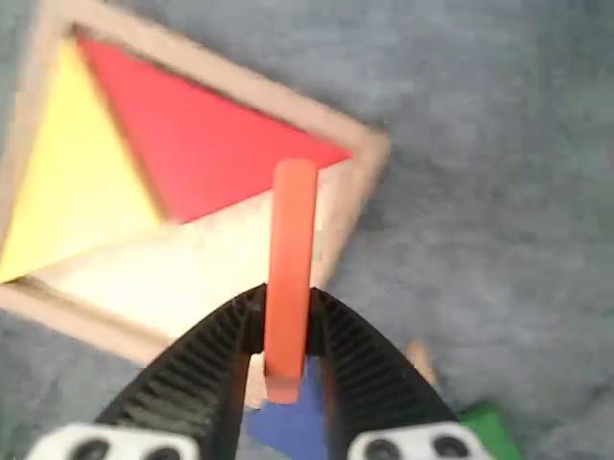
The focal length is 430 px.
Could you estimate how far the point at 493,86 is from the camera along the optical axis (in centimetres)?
15.2

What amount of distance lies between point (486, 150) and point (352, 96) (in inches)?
2.05

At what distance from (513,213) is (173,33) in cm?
13.8

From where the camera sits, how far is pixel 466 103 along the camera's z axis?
0.153 m

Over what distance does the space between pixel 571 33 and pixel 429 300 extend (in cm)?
10.6

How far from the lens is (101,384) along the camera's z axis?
0.186 meters

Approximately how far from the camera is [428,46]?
5.87 inches

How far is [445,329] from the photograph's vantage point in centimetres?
17.5

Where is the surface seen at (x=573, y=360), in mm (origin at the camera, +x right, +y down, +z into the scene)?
(109, 55, 176)

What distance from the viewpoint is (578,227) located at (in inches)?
6.40

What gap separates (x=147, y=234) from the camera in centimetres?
16.7

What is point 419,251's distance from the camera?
0.167 meters

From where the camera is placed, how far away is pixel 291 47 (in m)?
0.151

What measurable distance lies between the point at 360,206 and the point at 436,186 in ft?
0.094

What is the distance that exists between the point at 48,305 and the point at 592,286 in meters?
0.209

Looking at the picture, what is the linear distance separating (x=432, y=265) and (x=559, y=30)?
0.301ft

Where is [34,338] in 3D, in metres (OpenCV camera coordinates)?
(-0.111, 0.047, 0.182)

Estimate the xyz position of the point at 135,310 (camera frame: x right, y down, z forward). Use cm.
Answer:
(-6.6, 3.4, 17.4)
